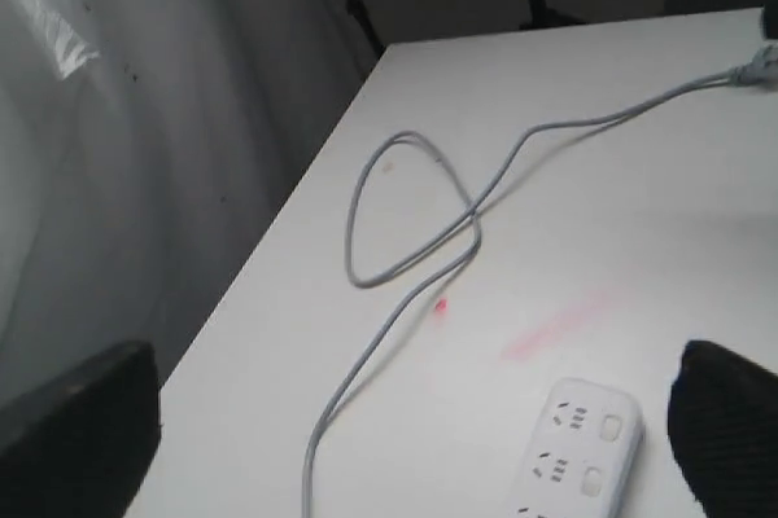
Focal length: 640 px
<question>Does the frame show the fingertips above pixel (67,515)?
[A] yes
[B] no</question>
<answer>A</answer>
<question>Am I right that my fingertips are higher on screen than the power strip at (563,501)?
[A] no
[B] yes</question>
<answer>B</answer>
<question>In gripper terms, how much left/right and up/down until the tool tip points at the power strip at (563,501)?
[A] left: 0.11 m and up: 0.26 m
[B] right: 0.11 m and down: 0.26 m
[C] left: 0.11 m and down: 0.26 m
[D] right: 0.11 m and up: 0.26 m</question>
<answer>B</answer>
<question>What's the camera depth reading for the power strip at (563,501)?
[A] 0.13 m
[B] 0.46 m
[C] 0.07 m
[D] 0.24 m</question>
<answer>B</answer>
